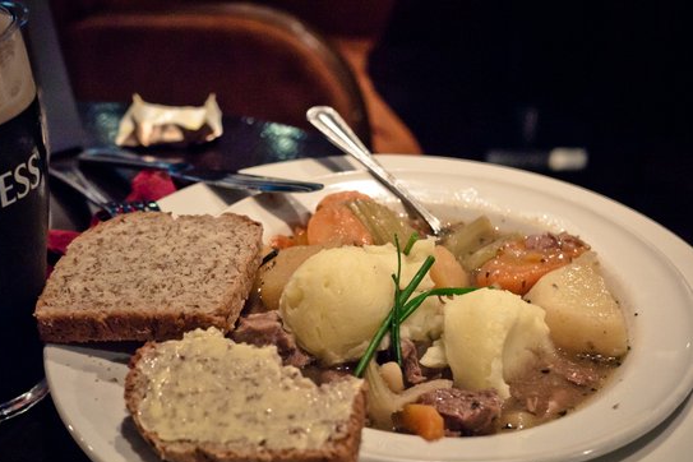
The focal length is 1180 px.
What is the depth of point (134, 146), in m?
0.828
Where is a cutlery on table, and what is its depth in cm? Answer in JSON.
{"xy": [198, 172], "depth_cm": 74.6}
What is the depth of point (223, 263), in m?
0.608
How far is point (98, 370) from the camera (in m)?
0.567
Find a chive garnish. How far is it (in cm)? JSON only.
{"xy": [403, 309], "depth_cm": 59.0}
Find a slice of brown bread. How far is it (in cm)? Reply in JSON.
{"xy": [243, 411], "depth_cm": 52.0}
